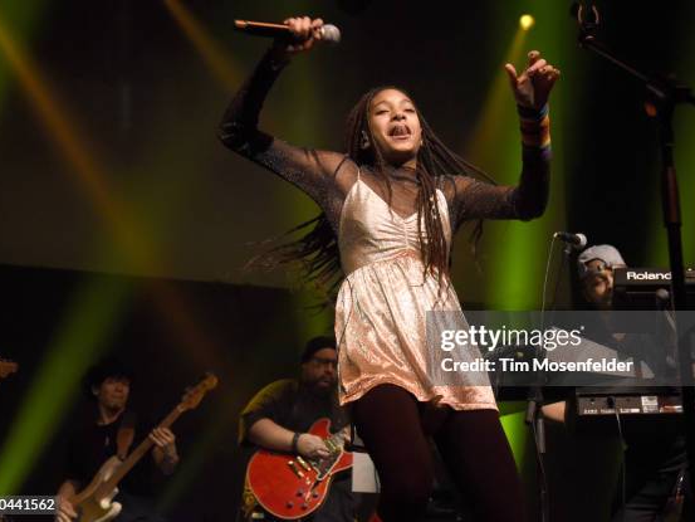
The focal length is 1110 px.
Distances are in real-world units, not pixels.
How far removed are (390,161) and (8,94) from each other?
12.6 ft

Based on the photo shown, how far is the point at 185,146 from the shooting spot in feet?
21.8

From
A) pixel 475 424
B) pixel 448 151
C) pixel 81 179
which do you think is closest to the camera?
pixel 475 424

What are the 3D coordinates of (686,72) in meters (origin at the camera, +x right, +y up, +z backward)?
(1.95, 1.08, -6.35)

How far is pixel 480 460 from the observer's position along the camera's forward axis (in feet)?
8.66

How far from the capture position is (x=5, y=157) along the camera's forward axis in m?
6.35

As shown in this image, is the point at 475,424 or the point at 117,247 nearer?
the point at 475,424

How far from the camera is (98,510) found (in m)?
6.09

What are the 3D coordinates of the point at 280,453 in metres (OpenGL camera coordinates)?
(-0.35, -1.01, -5.80)

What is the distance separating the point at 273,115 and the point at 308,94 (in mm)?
264

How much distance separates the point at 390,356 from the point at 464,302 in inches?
158

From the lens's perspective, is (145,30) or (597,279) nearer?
(597,279)

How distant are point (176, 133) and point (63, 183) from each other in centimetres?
72

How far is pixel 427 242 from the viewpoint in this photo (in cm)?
298

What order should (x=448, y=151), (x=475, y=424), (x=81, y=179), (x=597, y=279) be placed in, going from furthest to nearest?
(x=81, y=179), (x=597, y=279), (x=448, y=151), (x=475, y=424)

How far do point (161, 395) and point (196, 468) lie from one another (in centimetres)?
49

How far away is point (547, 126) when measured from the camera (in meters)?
2.92

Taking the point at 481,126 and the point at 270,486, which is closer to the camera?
the point at 270,486

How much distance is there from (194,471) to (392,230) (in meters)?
4.07

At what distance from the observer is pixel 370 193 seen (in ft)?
9.91

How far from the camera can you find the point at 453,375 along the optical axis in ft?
9.13

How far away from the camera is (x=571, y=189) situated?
6707mm

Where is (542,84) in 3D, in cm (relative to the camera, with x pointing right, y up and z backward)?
(50, 45, -285)
